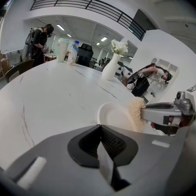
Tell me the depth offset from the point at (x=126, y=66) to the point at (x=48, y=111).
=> -206.8cm
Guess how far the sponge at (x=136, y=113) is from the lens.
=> 12.0cm
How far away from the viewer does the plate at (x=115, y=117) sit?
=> 17.3cm
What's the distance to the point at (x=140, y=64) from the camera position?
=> 198.4cm
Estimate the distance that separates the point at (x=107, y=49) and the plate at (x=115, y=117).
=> 606.7cm
